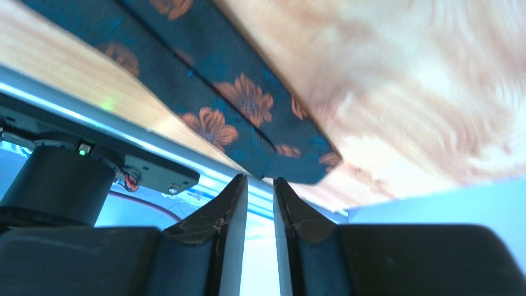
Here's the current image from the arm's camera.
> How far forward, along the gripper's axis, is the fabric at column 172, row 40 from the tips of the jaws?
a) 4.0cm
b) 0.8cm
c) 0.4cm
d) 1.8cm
a
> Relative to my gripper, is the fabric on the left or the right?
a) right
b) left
b
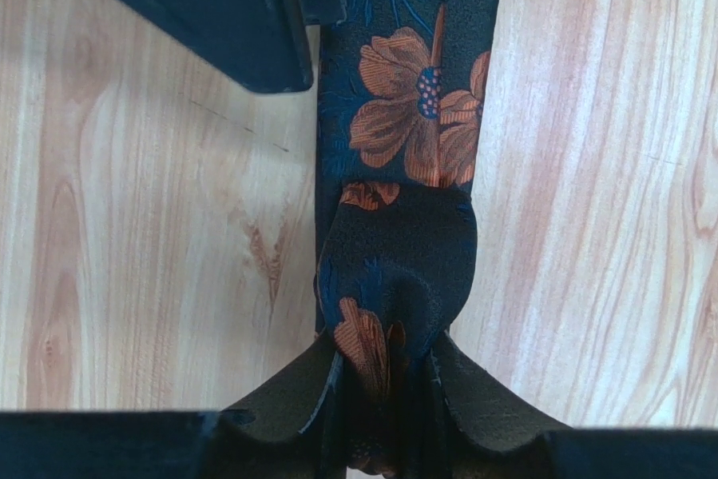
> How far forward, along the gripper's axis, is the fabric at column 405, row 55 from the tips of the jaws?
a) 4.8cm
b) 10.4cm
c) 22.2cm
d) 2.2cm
a
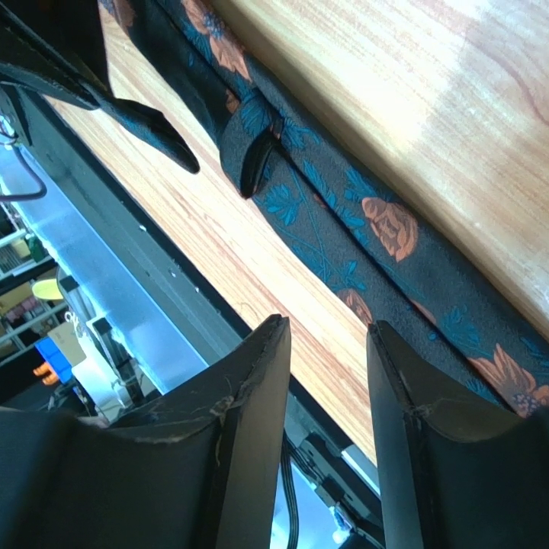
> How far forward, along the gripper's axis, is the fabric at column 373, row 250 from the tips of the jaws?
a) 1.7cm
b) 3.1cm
b
